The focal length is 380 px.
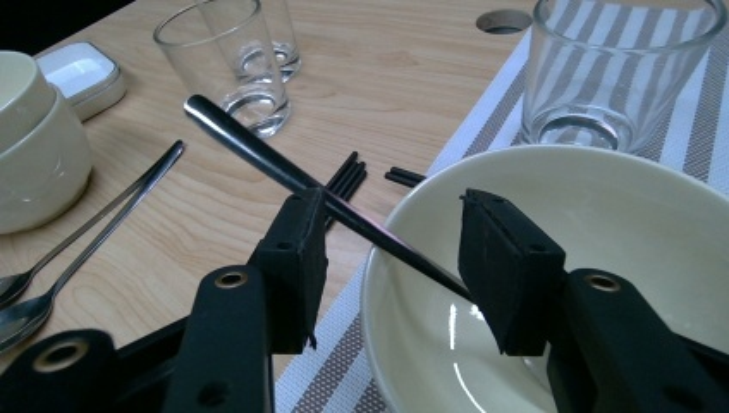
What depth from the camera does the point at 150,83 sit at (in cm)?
38.5

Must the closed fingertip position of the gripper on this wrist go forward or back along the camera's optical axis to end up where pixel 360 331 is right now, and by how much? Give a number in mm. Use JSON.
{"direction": "forward", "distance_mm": 66}

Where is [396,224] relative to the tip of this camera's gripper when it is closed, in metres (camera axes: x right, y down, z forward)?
(0.003, 0.000, 0.020)

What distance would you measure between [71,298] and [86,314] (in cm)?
2.0

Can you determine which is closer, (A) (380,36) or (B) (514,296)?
(B) (514,296)

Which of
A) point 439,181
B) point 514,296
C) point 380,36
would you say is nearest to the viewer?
point 514,296

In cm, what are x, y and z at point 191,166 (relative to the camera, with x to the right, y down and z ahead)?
(-13.1, -3.1, 28.4)

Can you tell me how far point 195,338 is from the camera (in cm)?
5.5

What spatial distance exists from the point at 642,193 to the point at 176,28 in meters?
0.292

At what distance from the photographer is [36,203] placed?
24.8 cm

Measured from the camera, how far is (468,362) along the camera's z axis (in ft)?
0.498

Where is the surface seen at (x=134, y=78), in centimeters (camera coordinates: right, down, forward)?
(-24.6, -13.8, 39.9)

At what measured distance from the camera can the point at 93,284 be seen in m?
0.226

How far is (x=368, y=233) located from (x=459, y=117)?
17.6cm

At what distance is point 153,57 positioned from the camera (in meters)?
0.426

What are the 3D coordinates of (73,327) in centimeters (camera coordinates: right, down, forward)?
(-16.3, 6.8, 20.8)

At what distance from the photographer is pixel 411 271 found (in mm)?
143

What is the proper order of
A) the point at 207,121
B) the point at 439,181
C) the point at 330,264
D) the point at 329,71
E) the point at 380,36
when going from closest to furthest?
the point at 207,121 < the point at 439,181 < the point at 330,264 < the point at 329,71 < the point at 380,36

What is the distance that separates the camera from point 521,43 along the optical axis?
1.033 ft

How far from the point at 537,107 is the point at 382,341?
14.5 cm

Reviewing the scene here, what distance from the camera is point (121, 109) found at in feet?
1.180

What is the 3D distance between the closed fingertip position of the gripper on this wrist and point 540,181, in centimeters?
7.7

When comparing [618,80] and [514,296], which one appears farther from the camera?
[618,80]

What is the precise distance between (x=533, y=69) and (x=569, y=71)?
0.022 meters

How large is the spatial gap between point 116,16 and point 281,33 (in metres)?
0.387

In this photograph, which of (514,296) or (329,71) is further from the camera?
(329,71)

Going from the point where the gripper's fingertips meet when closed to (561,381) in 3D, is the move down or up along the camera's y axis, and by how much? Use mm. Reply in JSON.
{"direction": "down", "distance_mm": 25}
